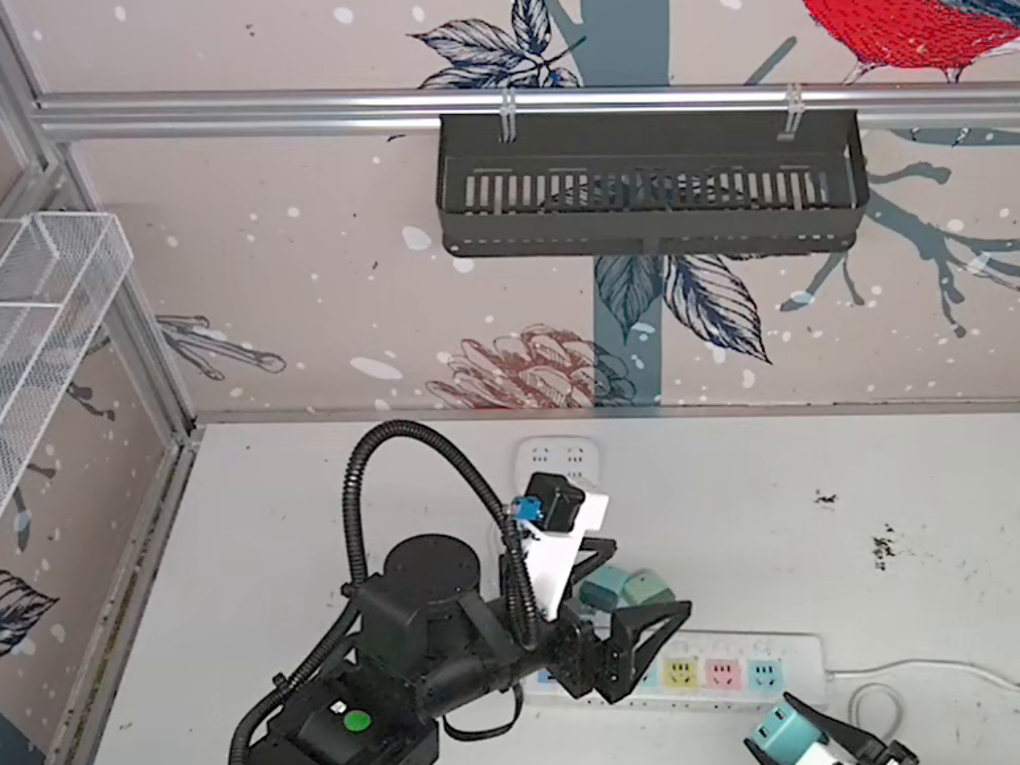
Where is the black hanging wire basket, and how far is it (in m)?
(512, 185), 0.958 m
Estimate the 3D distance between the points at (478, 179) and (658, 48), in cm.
21.6
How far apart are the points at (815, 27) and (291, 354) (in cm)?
71.5
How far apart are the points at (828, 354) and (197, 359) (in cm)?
79.8
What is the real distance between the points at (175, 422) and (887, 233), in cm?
90.9
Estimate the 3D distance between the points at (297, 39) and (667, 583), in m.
0.658
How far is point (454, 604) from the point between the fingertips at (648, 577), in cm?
20.5
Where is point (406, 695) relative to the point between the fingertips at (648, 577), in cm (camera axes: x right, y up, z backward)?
-15.4, -5.8, 14.3
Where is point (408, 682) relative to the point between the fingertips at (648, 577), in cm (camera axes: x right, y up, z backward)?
-15.1, -4.8, 15.4
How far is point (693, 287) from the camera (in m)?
1.148
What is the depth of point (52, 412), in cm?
81.2
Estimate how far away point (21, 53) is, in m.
0.906
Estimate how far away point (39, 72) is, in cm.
92.6
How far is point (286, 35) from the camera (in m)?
0.918
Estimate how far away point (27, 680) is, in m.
0.980
